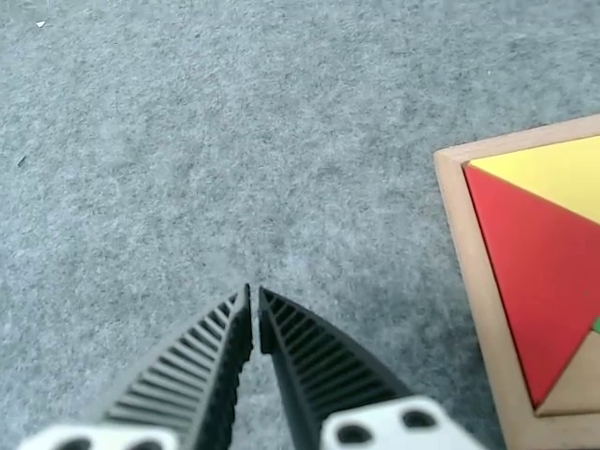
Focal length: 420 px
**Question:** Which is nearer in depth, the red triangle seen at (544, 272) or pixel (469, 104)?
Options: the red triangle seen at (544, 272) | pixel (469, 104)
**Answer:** the red triangle seen at (544, 272)

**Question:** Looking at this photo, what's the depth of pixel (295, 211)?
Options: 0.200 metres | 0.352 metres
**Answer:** 0.200 metres

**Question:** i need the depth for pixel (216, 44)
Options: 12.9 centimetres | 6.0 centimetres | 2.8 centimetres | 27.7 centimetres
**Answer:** 27.7 centimetres

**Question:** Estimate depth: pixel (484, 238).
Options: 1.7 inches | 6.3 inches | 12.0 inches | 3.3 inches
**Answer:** 6.3 inches

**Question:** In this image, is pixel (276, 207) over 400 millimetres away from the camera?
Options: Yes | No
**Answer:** No

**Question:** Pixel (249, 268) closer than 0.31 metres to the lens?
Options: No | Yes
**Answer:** Yes

